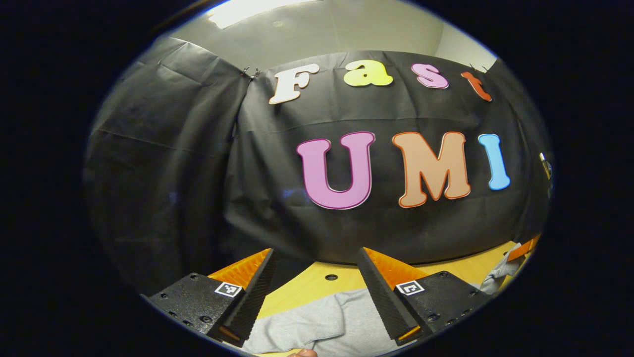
Could you estimate how far the tabletop @ [331, 277] is from the camera? 52.2 cm
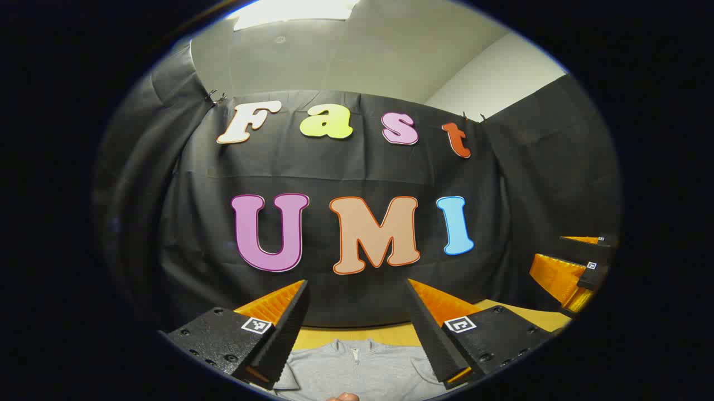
Could you estimate how far the wooden table @ [391, 334] is from the camera? 47.9 cm
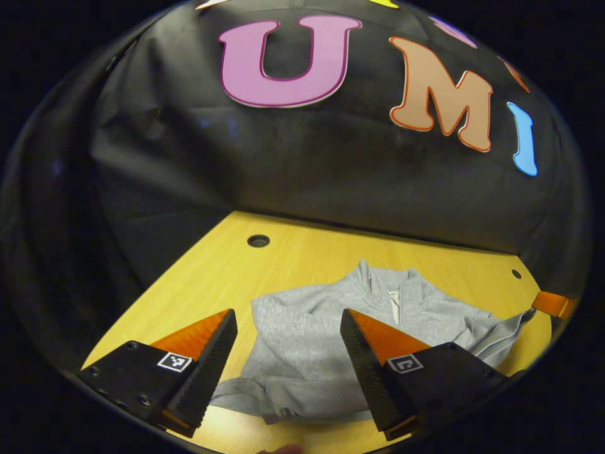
Could you estimate how far the surface at [358, 228] is from the camera? 50.1 cm
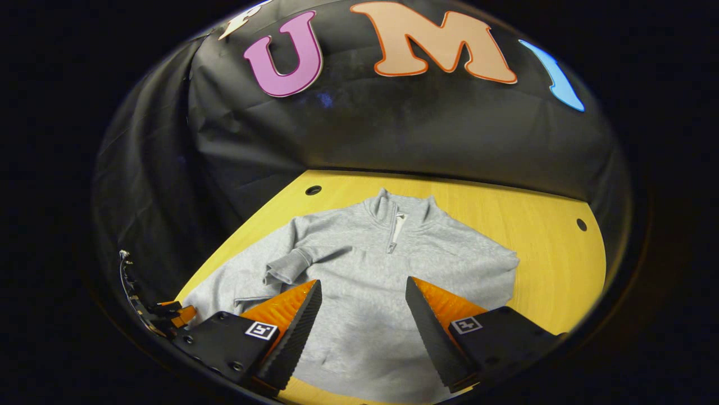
Could you estimate how far the garment @ [359, 270] is from the camera? 28.6 cm
